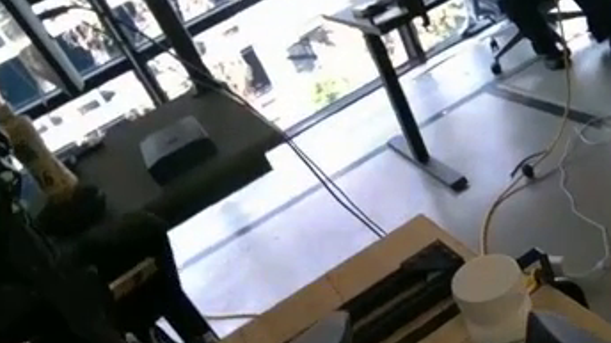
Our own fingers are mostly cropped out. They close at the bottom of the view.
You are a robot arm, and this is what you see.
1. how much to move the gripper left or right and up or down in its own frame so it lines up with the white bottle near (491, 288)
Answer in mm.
right by 43 mm, then down by 82 mm
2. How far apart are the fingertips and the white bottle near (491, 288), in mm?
~210 mm
